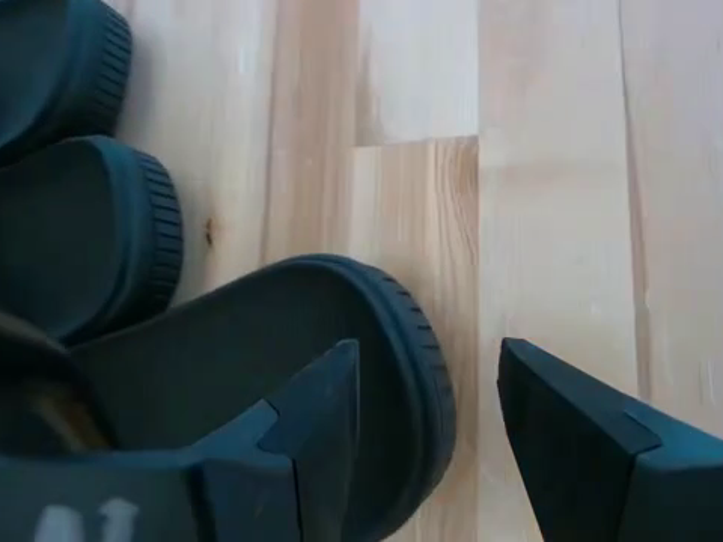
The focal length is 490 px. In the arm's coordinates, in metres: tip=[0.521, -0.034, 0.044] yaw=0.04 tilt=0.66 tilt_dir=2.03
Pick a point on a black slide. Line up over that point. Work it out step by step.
Black slide: at (47, 238)
Where the gripper would land: (463, 370)
Error right in the picture: about -0.143 m
Error up in the picture: about 0.048 m
Picture right, in the arm's axes = (cos(yaw), sin(yaw)) = (cos(0.04), sin(0.04)) = (0.999, 0.040)
Picture up, in the arm's axes = (-sin(yaw), cos(yaw)) = (-0.040, 0.999)
Move = error right * picture right + error up * picture up = -0.143 * (0.999, 0.040) + 0.048 * (-0.040, 0.999) = (-0.145, 0.042) m
Goal = tip + move = (0.521, -0.034) + (-0.145, 0.042) = (0.376, 0.008) m
Distance to move = sqrt((-0.145)^2 + 0.042^2) = 0.151 m
Lined up to begin with (within 0.02 m)? 0.151 >= 0.02, so no
